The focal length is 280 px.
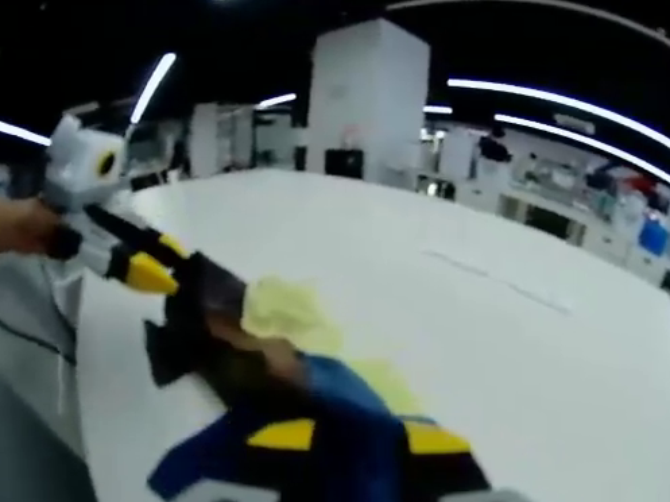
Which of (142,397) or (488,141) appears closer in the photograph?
(142,397)

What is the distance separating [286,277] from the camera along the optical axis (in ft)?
1.312

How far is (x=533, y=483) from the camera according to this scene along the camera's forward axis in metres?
0.110

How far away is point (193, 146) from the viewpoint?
5062 millimetres

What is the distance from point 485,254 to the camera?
54.1cm

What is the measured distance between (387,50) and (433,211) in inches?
102.00

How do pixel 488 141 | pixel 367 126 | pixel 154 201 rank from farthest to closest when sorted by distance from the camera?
pixel 488 141, pixel 367 126, pixel 154 201

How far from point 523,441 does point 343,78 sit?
3322 mm

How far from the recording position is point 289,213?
2.436ft

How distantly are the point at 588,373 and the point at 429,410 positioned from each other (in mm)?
223

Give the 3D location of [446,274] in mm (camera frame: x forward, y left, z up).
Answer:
(434, -181, -35)

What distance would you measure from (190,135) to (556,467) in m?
6.333

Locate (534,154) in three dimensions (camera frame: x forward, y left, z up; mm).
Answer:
(4645, -4095, 2216)

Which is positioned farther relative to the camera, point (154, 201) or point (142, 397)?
point (154, 201)

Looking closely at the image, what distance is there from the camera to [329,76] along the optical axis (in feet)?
9.330

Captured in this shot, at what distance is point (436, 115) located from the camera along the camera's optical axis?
5.424 m

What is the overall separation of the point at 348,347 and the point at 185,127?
20.157 ft

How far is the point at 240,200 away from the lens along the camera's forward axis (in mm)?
915

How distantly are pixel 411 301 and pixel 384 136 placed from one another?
2.827m

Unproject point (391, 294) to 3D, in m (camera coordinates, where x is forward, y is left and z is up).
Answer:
(0.364, -0.075, -0.057)

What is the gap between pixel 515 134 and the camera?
4840mm

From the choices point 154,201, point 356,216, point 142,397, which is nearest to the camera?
point 142,397
